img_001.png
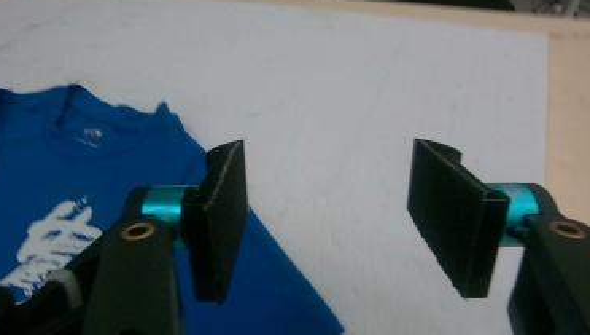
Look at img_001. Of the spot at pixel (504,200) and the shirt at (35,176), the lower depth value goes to the spot at pixel (504,200).
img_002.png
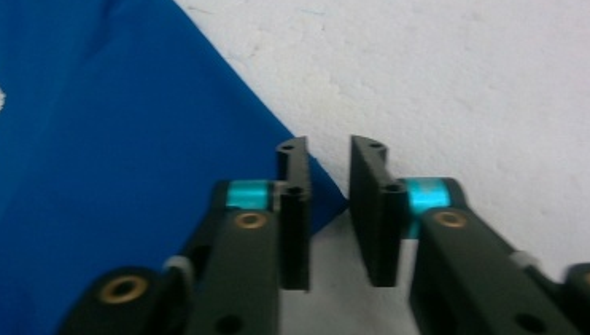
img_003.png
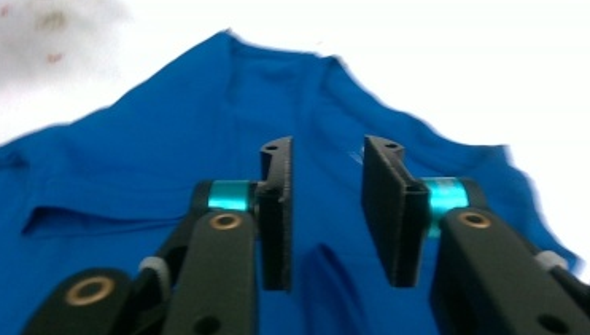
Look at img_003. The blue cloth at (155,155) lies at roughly 20.9 centimeters from the camera.
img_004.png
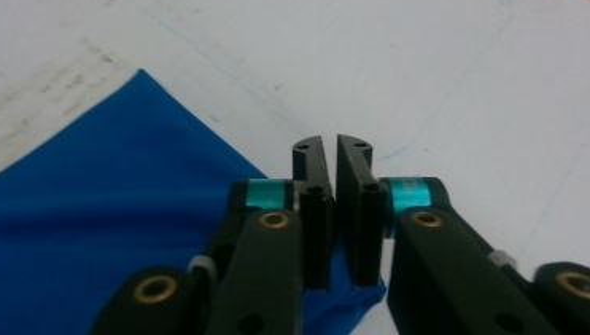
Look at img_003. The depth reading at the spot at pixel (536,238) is 16.7 centimeters.
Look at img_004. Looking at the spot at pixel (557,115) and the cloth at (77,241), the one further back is the spot at pixel (557,115).
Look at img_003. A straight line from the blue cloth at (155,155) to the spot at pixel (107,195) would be 3.5 centimeters long.
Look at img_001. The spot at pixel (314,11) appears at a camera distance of 40.8 centimeters.
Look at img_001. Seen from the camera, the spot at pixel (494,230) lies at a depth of 7.6 centimeters.
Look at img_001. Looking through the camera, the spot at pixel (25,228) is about 23.0 centimeters away.
